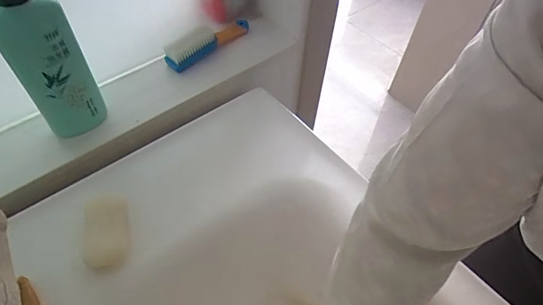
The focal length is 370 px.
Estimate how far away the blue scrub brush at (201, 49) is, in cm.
59.2
